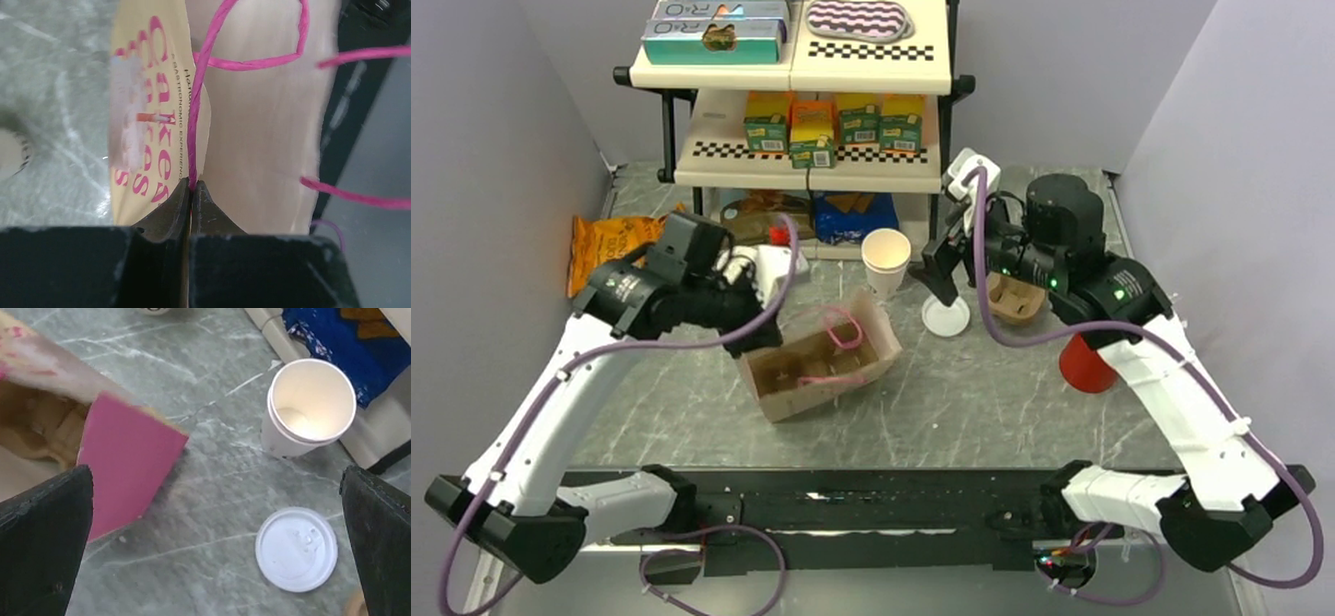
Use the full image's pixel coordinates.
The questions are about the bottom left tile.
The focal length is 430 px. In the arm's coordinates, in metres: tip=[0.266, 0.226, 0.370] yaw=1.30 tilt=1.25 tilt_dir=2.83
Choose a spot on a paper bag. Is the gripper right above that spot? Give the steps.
Paper bag: at (38, 408)
Going straight down, the gripper lands at: (189, 555)
Gap right in the image ~ -0.186 m
Gap up in the image ~ 0.162 m
Image right, in the arm's axes = (cos(yaw), sin(yaw)) = (cos(1.30), sin(1.30)) = (0.267, 0.964)
Image up, in the arm's axes = (-sin(yaw), cos(yaw)) = (-0.964, 0.267)
Move = gap right * image right + gap up * image up = -0.186 * (0.267, 0.964) + 0.162 * (-0.964, 0.267) = (-0.206, -0.136) m
New position = tip + move = (0.266, 0.226) + (-0.206, -0.136) = (0.060, 0.090) m
Distance to move = sqrt((-0.206)**2 + (-0.136)**2) = 0.247 m
Lined up (within 0.02 m)? 0.247 >= 0.02, so no
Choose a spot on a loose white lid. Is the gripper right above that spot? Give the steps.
Loose white lid: at (296, 548)
Going straight down, the gripper lands at: (189, 555)
Gap right in the image ~ 0.121 m
Gap up in the image ~ 0.008 m
Image right, in the arm's axes = (cos(yaw), sin(yaw)) = (cos(1.30), sin(1.30)) = (0.267, 0.964)
Image up, in the arm's axes = (-sin(yaw), cos(yaw)) = (-0.964, 0.267)
Move = gap right * image right + gap up * image up = 0.121 * (0.267, 0.964) + 0.008 * (-0.964, 0.267) = (0.025, 0.119) m
New position = tip + move = (0.266, 0.226) + (0.025, 0.119) = (0.291, 0.345) m
Distance to move = sqrt(0.025**2 + 0.119**2) = 0.122 m
Lined up (within 0.02 m)? 0.122 >= 0.02, so no
